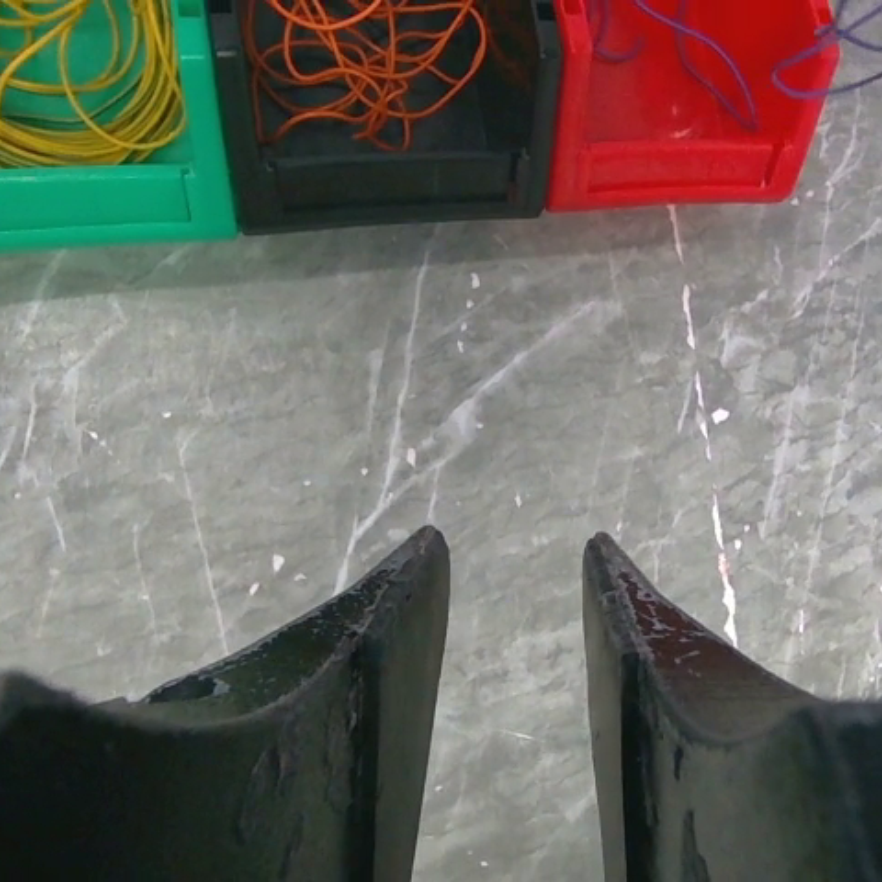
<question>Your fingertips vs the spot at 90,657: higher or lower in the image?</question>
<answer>Higher.</answer>
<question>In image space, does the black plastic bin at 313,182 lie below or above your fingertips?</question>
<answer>Above.</answer>
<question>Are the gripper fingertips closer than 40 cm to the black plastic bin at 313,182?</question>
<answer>Yes.</answer>
